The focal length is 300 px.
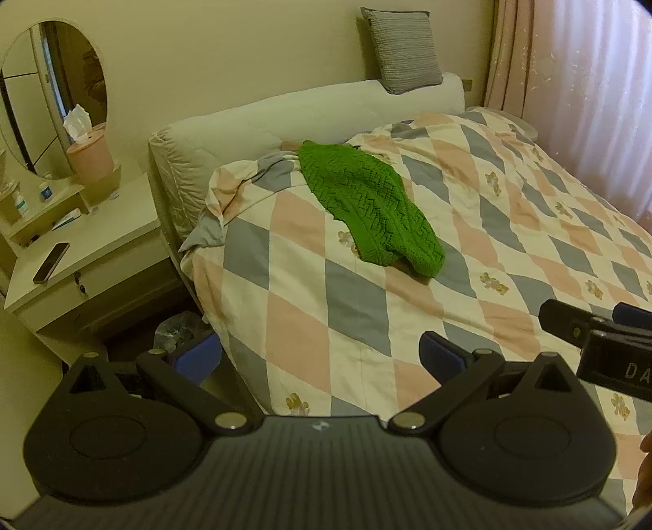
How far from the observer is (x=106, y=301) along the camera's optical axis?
1104 millimetres

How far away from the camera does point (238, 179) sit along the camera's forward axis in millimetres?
772

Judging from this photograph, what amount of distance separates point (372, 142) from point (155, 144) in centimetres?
75.8

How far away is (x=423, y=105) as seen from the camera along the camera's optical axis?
1286 mm

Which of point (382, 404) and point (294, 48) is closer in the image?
point (382, 404)

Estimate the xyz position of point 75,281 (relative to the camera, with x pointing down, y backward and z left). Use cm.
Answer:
(6.4, -68.0, 72.6)

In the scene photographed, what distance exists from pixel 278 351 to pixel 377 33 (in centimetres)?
131.0

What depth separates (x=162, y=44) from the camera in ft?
2.417

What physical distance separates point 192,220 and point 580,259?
51.56 inches

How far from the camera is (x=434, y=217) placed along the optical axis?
2.612ft

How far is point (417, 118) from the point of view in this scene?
1.071 metres

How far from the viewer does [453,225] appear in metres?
0.800

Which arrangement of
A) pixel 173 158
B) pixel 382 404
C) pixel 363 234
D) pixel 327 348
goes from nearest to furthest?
pixel 382 404 < pixel 327 348 < pixel 363 234 < pixel 173 158

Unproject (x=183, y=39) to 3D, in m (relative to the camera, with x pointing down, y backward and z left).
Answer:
(-0.766, -0.767, 0.477)

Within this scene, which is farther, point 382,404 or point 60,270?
point 60,270

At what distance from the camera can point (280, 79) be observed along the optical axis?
106.5 centimetres

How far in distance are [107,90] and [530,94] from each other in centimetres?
225.4

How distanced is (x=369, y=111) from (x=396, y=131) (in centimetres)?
21.1

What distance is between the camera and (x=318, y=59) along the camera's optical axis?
108.8 centimetres

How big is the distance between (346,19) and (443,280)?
117.2cm

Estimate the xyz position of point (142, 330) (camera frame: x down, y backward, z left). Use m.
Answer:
(0.340, -1.266, 0.862)

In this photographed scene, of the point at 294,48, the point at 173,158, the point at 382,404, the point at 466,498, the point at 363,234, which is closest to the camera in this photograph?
the point at 466,498
